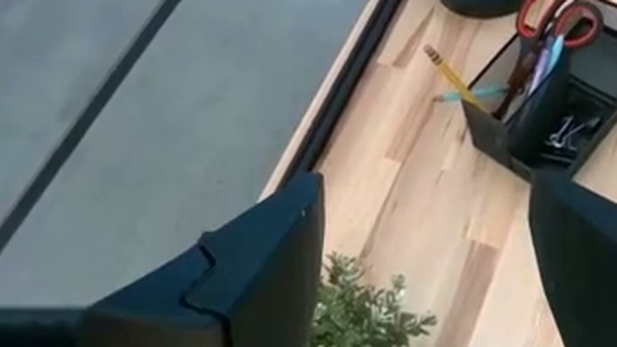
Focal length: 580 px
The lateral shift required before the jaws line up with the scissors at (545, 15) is 13.8 cm to the right.
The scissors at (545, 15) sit 51.9 cm from the camera.
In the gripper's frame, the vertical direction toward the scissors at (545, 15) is down.
